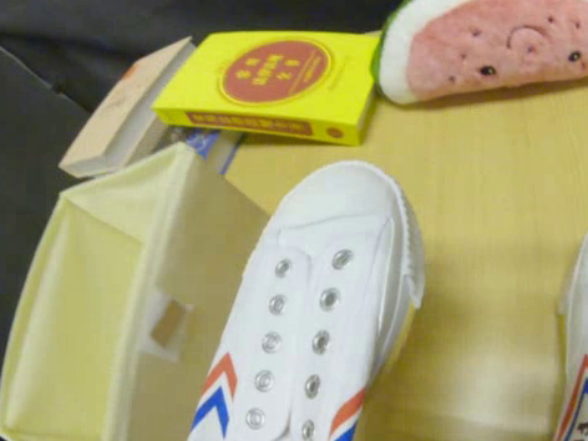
What's the depth to the white shoe located at (x=307, y=340)? No need to be exact. 0.13m.
Hey, which is nearer the camera, the yellow carton located at (x=275, y=84) or the spot at (x=435, y=260)? The spot at (x=435, y=260).
Between the watermelon cushion located at (x=512, y=37) and the yellow carton located at (x=275, y=84), what's the distance? No need to be exact. 0.24m.
